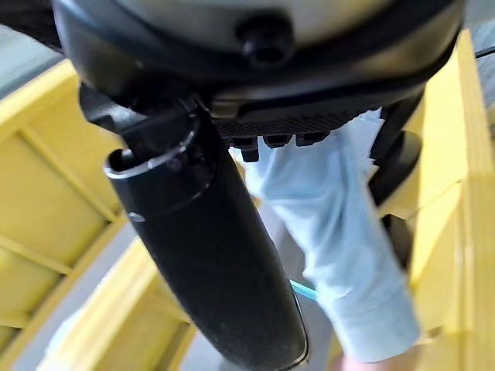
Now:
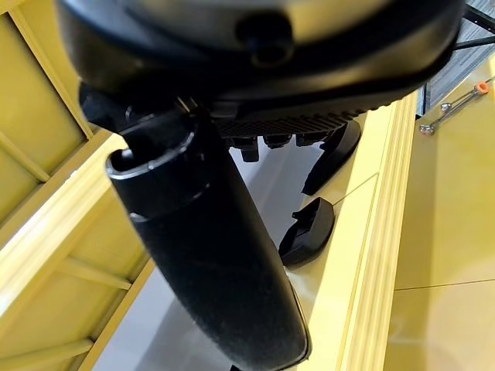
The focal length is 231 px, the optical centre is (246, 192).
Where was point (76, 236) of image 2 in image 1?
hidden
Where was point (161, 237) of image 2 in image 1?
on the gripper
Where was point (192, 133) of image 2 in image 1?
on the gripper
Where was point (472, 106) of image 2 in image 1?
out of view
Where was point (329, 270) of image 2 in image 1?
[422, 292]
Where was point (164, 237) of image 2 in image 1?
on the gripper
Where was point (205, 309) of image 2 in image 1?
on the gripper
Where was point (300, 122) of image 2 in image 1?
on the gripper
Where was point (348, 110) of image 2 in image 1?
on the gripper
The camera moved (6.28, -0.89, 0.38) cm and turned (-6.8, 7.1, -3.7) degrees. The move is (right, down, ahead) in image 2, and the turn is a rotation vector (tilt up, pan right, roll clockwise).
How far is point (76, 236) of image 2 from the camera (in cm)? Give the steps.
Same point in image 1: hidden, so can't triangulate
Depth by eye ≈ 27.4 cm
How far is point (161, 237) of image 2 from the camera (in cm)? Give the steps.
Same point in image 1: it moves with the camera, so can't triangulate
Depth by eye ≈ 5.4 cm
